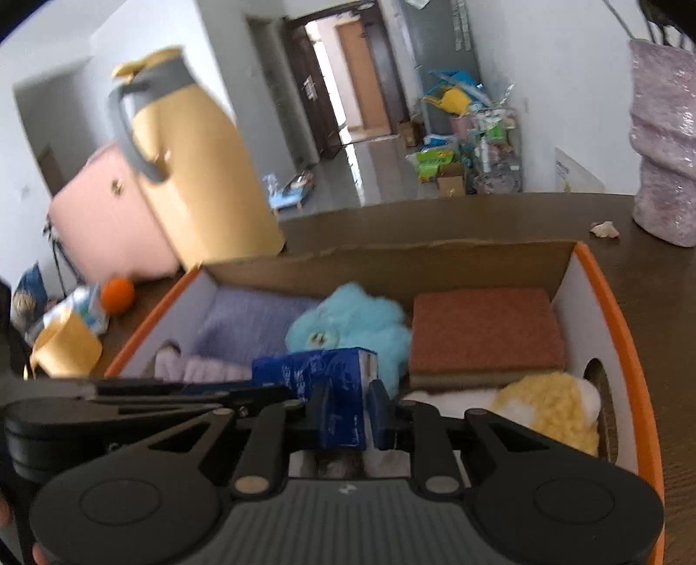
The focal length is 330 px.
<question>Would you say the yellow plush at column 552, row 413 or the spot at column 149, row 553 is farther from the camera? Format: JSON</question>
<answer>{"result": "yellow plush at column 552, row 413"}</answer>
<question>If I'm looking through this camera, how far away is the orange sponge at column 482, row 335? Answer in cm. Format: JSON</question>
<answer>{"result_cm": 19.0}</answer>
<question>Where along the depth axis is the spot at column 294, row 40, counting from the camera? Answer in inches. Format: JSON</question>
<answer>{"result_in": 115.0}</answer>
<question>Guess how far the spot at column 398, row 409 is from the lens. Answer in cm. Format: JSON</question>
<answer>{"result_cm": 10.7}</answer>
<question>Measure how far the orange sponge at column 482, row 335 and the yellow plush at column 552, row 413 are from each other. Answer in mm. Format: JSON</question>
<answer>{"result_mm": 87}</answer>
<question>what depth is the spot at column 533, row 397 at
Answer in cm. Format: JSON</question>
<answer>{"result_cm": 11.8}</answer>
